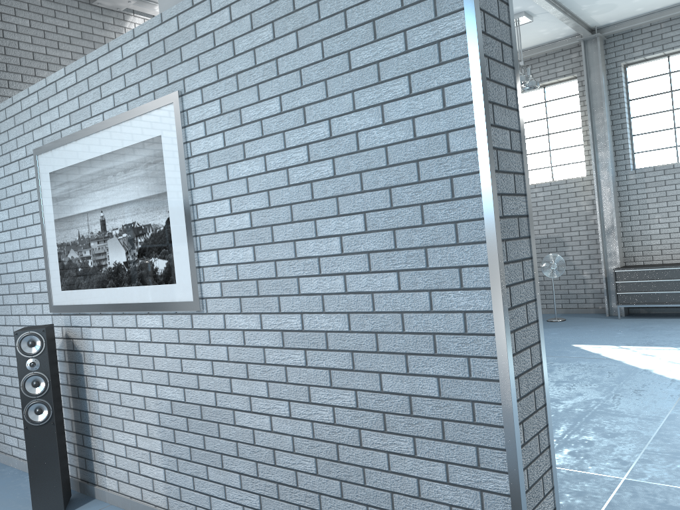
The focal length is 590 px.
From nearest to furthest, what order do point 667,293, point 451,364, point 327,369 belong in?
point 451,364 → point 327,369 → point 667,293

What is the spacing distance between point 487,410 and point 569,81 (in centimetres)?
818

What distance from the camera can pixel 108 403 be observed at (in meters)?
3.31

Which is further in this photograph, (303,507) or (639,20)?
(639,20)

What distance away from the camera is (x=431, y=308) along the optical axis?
1949 mm

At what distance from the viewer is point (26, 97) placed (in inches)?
144

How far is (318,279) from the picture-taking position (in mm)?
2256

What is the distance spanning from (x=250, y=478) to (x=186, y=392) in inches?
20.9

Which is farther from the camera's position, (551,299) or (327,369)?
(551,299)

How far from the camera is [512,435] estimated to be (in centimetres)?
180

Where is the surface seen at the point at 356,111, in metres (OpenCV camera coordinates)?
(0.06, -0.51, 2.08)

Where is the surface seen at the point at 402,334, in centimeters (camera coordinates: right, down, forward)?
(21, 27, 203)

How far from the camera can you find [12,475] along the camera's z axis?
400cm

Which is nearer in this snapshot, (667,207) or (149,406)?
(149,406)

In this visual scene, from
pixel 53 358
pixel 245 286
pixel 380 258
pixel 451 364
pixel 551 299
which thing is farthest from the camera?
pixel 551 299

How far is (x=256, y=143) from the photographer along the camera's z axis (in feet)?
7.92

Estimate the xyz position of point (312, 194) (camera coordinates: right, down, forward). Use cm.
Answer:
(-10, -23, 224)

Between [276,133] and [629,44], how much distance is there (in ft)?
24.8

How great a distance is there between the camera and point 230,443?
105 inches

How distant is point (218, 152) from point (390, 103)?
90cm

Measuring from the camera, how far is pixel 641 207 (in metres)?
8.16

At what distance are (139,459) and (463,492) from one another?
6.37 ft

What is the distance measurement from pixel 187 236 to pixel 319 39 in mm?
1092
